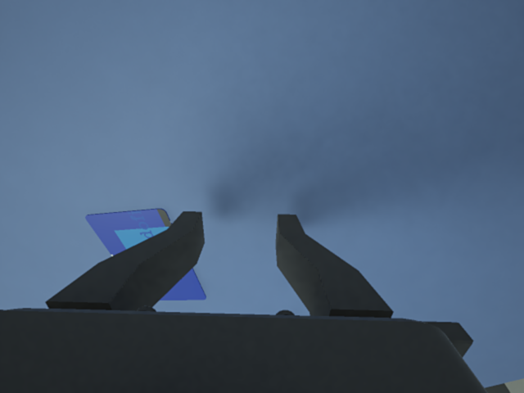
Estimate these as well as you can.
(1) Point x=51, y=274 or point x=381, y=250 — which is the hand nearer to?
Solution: Point x=381, y=250.
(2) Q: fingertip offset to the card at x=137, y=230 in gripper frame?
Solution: Left: 66mm; down: 15mm; forward: 19mm.
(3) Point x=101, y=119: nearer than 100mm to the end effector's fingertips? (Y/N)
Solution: Y.
